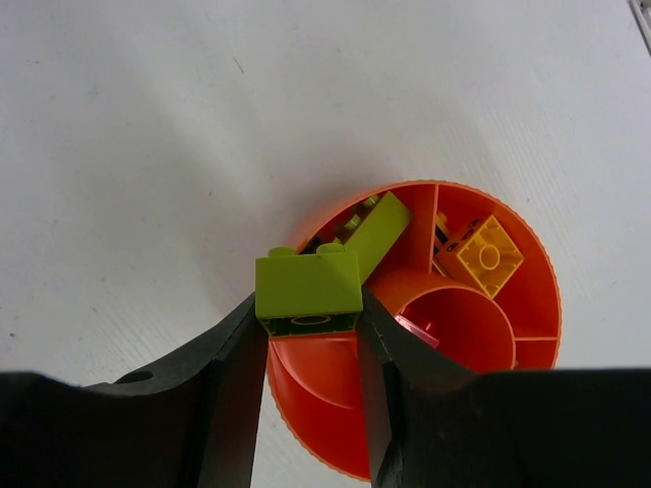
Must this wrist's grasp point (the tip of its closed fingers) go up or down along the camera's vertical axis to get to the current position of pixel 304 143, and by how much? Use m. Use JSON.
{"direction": "up", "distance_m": 0.087}

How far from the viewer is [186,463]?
0.209ft

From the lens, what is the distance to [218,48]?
0.248 metres

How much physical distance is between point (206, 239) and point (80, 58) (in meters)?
0.129

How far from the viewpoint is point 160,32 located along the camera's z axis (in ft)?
0.793

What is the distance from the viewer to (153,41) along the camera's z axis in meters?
0.241

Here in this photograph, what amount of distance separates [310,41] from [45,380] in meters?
0.266

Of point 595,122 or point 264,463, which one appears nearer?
point 264,463

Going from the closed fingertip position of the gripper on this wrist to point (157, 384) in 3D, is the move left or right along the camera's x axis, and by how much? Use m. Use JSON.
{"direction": "left", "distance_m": 0.024}

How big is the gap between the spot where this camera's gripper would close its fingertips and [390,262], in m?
0.071

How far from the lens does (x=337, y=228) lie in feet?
0.646

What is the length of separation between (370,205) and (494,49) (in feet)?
0.580

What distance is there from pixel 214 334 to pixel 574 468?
0.280ft

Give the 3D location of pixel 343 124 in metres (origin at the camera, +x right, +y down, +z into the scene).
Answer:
(0.010, -0.081, 0.267)

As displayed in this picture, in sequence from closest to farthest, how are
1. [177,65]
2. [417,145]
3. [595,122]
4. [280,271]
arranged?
[280,271] < [177,65] < [417,145] < [595,122]

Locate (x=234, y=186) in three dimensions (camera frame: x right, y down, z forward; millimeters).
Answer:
(-60, -39, 259)

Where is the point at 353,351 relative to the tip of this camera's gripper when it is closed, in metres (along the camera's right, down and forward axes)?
(0.022, 0.050, 0.117)

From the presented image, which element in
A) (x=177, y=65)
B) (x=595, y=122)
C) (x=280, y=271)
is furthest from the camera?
(x=595, y=122)

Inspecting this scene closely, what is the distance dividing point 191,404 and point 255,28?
25.0cm

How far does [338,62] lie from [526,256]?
0.168m

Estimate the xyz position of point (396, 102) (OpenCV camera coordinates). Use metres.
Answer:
(0.047, -0.098, 0.272)

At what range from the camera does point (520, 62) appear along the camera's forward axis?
0.286 meters

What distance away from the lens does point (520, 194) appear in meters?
0.297

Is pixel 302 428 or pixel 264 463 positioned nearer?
pixel 302 428

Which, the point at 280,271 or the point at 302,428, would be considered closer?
the point at 280,271

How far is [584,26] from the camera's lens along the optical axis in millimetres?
293

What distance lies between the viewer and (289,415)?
18.6 centimetres
